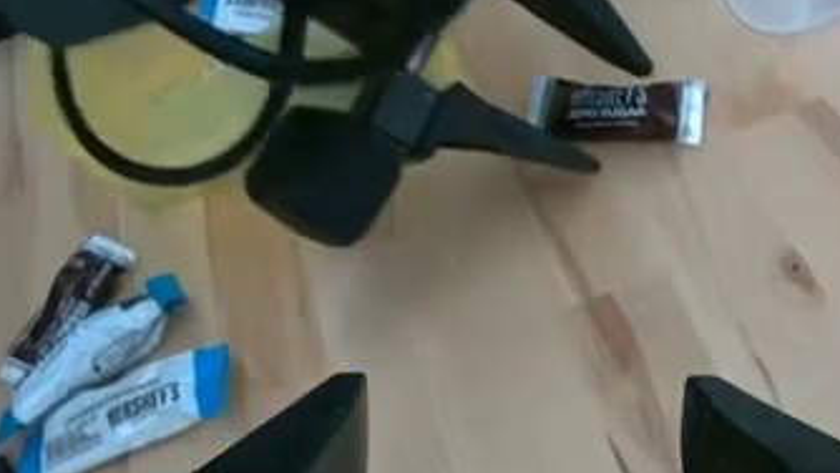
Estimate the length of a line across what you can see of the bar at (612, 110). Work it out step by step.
Actual size: about 7.6 cm
Edges: (529, 109), (705, 112)
Apparent size = sqrt((705 - 529)^2 + (112 - 109)^2) = 176 px
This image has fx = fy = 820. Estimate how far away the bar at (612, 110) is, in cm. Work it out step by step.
Distance from the camera = focal length * actual size / apparent size = 820 * 7.6 / 176 = 35.4 cm
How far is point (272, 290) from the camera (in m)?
0.346
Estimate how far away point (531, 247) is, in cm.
32.2
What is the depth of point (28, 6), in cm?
20.1
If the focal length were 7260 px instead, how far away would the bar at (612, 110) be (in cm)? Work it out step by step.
Distance from the camera = focal length * actual size / apparent size = 7260 * 7.6 / 176 = 313.5 cm
